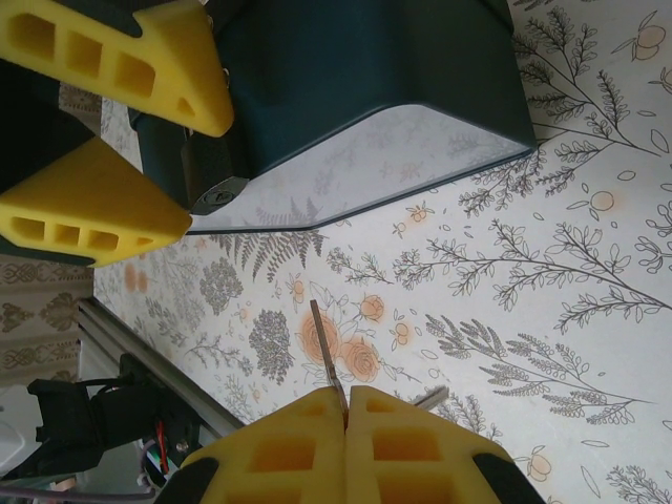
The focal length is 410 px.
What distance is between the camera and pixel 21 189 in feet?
0.460

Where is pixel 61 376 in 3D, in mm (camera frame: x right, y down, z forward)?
(-484, 218, 707)

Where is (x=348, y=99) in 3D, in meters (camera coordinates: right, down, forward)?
(0.003, -0.045, 0.121)

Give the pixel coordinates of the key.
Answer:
(326, 352)

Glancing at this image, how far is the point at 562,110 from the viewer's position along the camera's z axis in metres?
0.193

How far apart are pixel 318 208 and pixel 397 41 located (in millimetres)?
129

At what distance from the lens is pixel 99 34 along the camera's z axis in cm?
10.2

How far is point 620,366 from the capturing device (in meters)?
0.181

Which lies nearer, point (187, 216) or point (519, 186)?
point (187, 216)

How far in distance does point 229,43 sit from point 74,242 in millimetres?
96

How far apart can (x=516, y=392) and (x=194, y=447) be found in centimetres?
36.3

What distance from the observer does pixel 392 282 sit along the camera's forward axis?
0.262 metres

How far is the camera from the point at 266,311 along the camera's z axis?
13.81 inches

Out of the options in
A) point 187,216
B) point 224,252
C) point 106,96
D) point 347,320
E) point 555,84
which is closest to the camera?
point 106,96

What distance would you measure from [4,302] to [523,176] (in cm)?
75.3

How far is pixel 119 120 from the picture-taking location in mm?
562

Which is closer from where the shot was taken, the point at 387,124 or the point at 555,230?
the point at 387,124

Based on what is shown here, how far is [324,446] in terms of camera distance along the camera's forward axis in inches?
2.63
